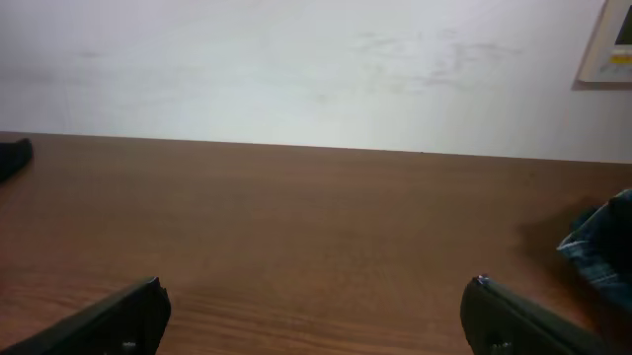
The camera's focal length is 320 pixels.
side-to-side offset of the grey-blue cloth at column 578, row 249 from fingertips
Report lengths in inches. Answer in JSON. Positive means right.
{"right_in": 10.0}
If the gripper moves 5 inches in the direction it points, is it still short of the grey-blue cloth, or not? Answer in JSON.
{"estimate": true}
